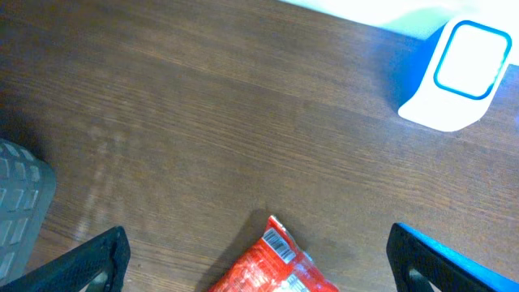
pointing at the red bag at (274, 268): required horizontal and vertical move
I need it in mm. -> 16 millimeters right, then 182 millimeters down
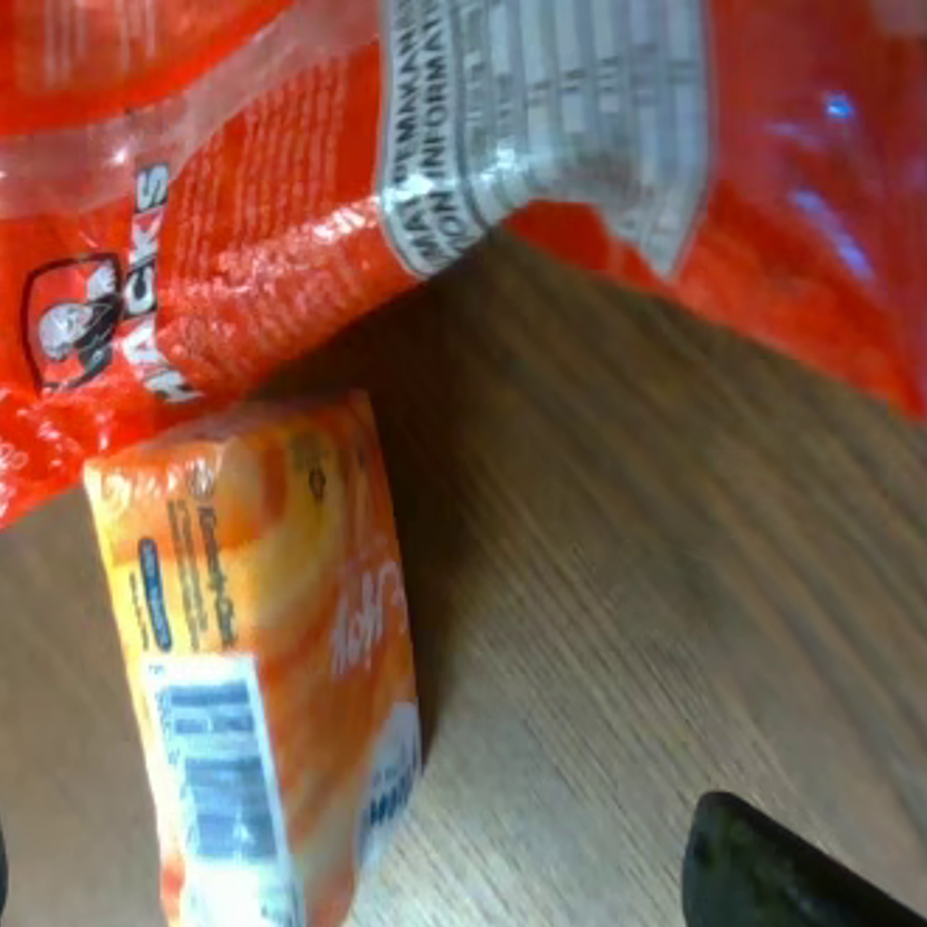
pointing at the orange snack pack at (245, 504): required horizontal and vertical move
I need it in mm. -> 12 millimeters left, then 24 millimeters up
